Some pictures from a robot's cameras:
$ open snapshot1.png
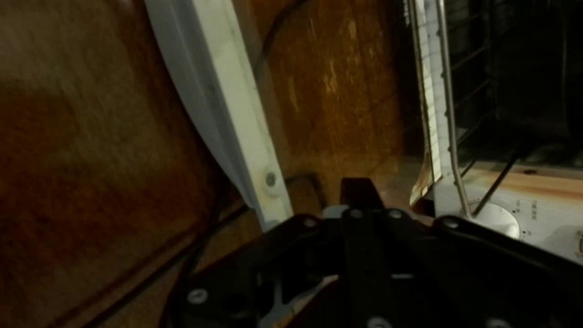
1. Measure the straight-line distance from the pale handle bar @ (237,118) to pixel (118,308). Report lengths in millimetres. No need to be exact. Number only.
96
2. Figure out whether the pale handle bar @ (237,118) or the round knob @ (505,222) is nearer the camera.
pale handle bar
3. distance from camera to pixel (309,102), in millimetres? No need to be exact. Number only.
204
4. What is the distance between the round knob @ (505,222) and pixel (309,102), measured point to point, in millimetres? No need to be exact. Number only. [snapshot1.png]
154
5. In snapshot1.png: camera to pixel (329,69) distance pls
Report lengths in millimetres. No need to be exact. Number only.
212
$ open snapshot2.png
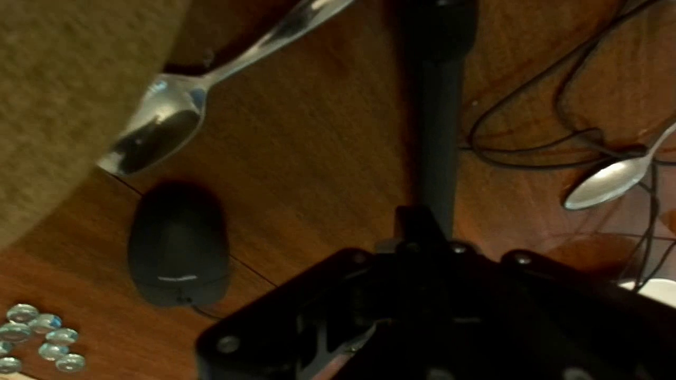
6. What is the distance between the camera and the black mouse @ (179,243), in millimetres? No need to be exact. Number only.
229
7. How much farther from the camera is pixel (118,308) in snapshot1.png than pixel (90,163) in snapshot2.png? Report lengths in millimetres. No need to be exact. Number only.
29
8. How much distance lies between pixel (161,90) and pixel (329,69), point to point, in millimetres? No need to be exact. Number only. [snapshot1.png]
109
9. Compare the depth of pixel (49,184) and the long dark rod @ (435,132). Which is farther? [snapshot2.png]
long dark rod @ (435,132)
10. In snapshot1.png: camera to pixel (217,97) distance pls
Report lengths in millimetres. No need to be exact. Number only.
123
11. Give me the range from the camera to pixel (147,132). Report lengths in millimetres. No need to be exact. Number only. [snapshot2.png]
188
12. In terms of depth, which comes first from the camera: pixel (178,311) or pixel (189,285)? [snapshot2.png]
pixel (189,285)
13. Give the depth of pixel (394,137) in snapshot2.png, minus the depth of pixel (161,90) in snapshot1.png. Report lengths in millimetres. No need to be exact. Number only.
100
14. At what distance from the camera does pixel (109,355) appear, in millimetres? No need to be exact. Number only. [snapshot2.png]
333
